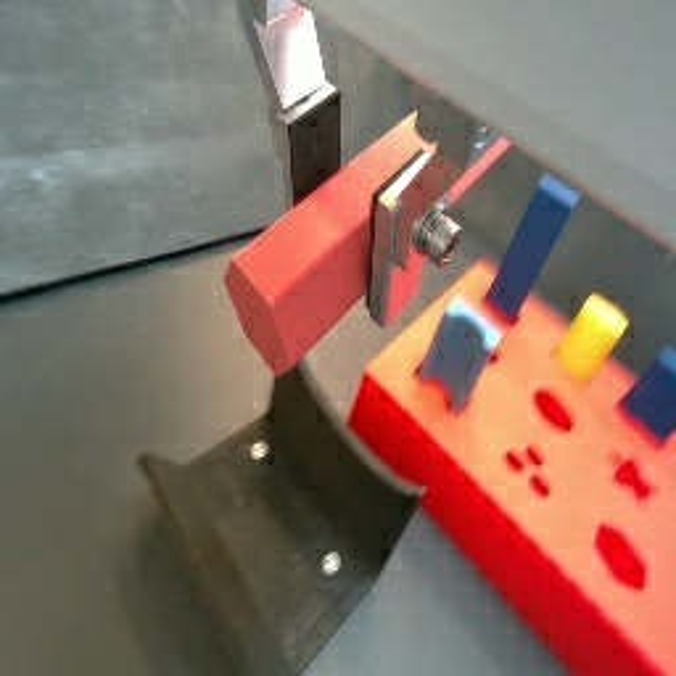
i need the depth for the point at [455, 635]
Answer in centimetres.
26.2 cm.
i need the depth for the point at [54, 516]
Answer in centimetres.
23.8 cm.
i need the depth for the point at [611, 423]
Answer in centimetres.
35.3 cm.
i need the depth for the point at [503, 495]
Answer in centimetres.
27.2 cm.
i need the depth for the point at [25, 574]
Answer in centimetres.
21.8 cm.
i need the depth for the point at [64, 231]
Answer in centimetres.
33.9 cm.
